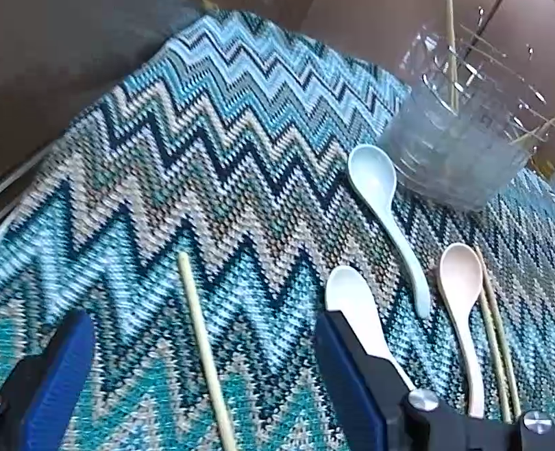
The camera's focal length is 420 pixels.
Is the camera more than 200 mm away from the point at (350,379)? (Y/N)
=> N
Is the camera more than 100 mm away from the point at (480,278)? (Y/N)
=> Y
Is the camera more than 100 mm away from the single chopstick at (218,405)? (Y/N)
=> Y
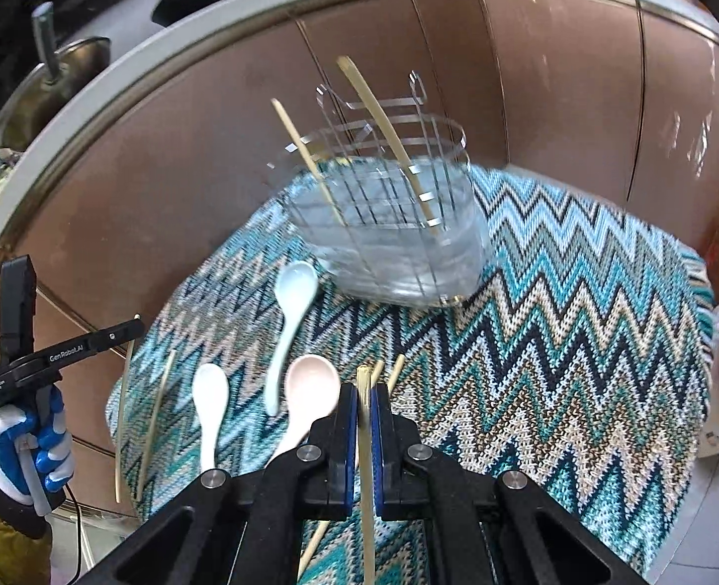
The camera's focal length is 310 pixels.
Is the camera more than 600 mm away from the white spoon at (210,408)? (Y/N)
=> N
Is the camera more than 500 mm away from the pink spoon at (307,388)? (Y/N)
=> N
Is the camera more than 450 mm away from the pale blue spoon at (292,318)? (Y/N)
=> N
